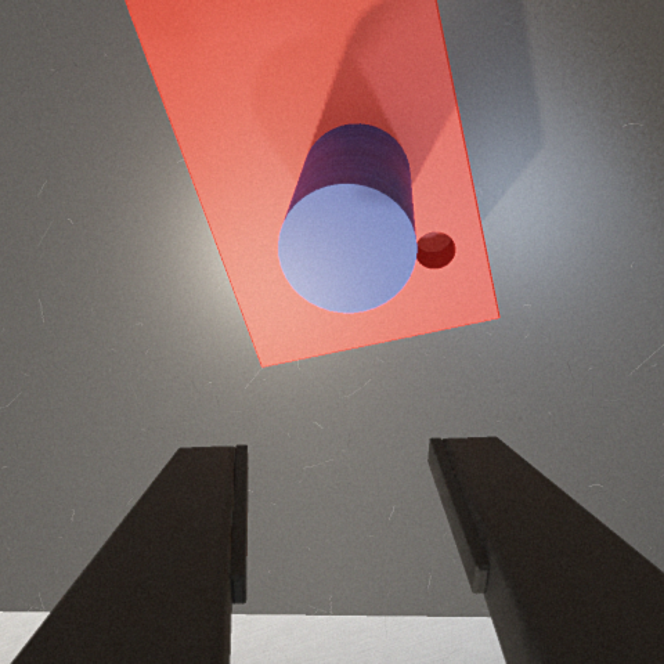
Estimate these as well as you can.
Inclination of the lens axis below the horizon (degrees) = 61 degrees
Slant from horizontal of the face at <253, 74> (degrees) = 0 degrees
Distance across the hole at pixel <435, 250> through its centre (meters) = 0.011 m
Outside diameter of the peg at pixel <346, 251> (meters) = 0.029 m
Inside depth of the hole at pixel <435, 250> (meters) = 0.013 m
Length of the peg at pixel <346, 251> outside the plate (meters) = 0.051 m
